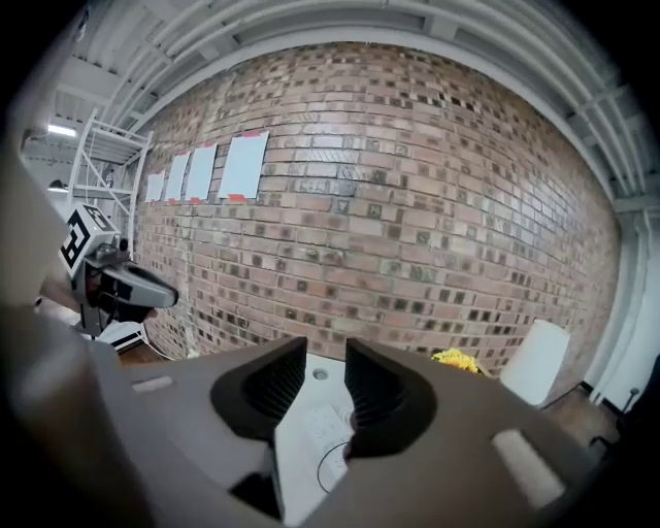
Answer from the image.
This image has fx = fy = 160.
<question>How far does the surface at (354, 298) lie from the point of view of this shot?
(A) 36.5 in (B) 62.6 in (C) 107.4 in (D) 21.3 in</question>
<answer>(D) 21.3 in</answer>
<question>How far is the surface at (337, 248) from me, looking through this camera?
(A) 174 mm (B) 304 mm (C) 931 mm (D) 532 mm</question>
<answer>(D) 532 mm</answer>
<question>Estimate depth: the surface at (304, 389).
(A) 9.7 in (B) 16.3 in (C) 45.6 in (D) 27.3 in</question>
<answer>(B) 16.3 in</answer>
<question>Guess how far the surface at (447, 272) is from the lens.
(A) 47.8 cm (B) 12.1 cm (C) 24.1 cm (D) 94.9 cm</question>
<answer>(A) 47.8 cm</answer>
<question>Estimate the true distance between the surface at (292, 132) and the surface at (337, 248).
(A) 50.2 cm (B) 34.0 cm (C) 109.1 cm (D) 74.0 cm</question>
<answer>(A) 50.2 cm</answer>
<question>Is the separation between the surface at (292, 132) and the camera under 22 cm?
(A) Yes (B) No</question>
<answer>(B) No</answer>
